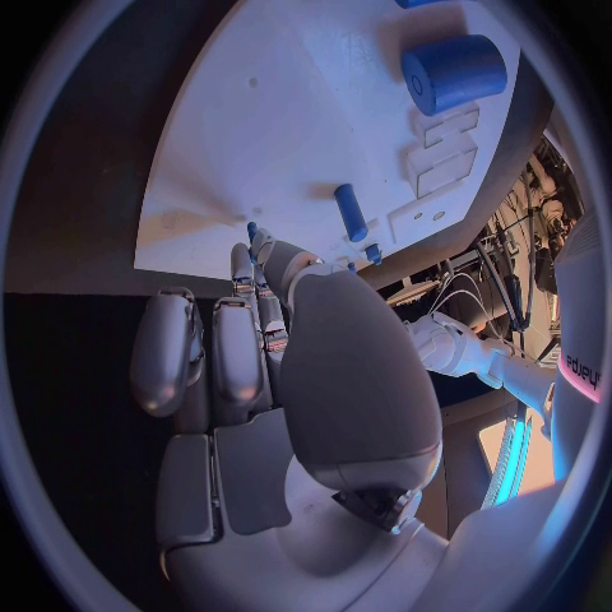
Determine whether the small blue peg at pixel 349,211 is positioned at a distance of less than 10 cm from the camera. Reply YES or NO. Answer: NO
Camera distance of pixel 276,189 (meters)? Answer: 0.124 m
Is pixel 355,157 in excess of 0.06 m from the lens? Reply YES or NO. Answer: YES
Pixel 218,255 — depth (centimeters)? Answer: 17.5 cm
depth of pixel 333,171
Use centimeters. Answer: 12.5 cm
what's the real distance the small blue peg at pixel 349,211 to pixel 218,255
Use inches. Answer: 5.5 in
